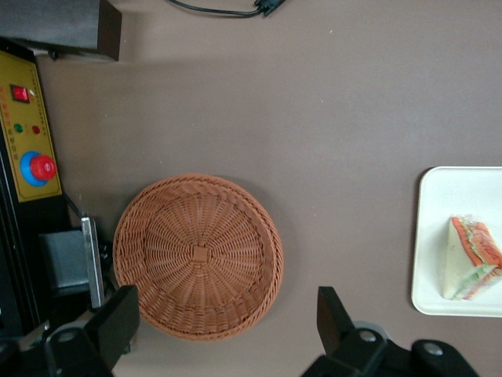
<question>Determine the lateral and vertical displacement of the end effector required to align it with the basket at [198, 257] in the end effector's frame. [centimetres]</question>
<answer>left 8.5, down 12.7</answer>
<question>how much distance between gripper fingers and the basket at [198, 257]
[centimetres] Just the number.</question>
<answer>40.1</answer>
